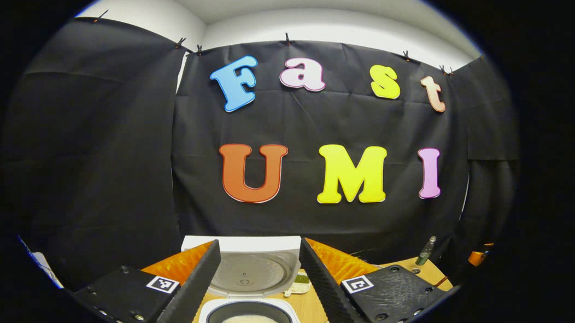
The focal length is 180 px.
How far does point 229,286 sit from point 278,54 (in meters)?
1.103

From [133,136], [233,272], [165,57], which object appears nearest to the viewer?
[233,272]

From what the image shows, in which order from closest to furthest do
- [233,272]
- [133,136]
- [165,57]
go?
1. [233,272]
2. [133,136]
3. [165,57]

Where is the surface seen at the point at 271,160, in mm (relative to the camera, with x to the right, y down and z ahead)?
(-68, -5, 759)

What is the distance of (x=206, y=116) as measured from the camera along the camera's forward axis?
30.25 inches

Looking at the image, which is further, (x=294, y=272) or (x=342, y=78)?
(x=342, y=78)

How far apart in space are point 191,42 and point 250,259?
1.312m

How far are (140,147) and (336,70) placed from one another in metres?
1.018

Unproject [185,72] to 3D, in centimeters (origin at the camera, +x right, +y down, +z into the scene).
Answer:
(-56.6, -59.0, 75.4)

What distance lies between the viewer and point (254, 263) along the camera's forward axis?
0.259m

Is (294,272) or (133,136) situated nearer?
(294,272)

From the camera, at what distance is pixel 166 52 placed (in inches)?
22.96

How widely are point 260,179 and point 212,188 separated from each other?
0.229 metres

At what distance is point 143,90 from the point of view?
51.9 centimetres

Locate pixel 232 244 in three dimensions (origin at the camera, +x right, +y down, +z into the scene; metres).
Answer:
(-0.087, 0.155, 0.246)

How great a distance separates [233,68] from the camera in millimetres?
771

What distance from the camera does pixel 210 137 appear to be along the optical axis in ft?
2.507

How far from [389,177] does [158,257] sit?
47.00 inches

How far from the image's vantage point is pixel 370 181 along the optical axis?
74.3 centimetres

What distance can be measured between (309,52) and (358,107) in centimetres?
43.4

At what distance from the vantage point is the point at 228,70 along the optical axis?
0.771 m

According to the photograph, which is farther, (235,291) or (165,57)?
(165,57)

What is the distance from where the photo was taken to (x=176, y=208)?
0.711 metres
